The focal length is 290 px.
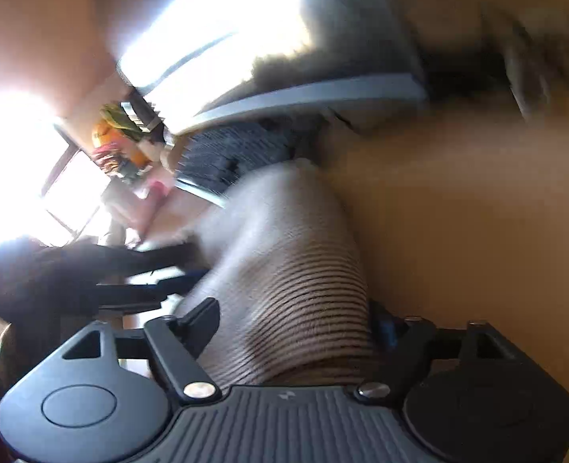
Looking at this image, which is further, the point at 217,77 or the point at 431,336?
the point at 217,77

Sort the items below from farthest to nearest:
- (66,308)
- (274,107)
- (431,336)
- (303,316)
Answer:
(274,107) > (66,308) > (303,316) > (431,336)

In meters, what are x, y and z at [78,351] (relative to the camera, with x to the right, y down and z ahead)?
(-0.059, 0.034, 0.066)

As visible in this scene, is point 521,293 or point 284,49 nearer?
point 521,293

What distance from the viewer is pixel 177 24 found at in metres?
0.283

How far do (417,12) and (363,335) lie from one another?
34.0 centimetres

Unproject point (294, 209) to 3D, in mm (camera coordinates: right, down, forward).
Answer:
(5, -12, 169)

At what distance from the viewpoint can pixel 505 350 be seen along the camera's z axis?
6.6 centimetres

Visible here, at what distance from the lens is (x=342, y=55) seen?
0.165 metres

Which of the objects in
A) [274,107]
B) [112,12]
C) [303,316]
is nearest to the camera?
[303,316]

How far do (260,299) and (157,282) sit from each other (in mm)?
138

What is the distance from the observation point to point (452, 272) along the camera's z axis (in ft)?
0.550

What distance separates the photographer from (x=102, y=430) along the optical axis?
0.037 metres

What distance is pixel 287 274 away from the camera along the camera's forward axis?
0.135 metres

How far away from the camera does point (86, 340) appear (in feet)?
0.235

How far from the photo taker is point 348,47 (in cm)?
15.6

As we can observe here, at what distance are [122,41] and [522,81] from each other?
0.695 metres

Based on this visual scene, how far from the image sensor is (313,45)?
0.177 metres

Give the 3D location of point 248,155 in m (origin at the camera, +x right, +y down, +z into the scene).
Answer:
(-0.045, -0.097, 0.375)

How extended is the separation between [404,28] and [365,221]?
0.516 ft

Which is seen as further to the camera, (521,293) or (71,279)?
(71,279)

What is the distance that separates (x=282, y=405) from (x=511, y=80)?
264 mm

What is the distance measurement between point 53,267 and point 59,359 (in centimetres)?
15.7
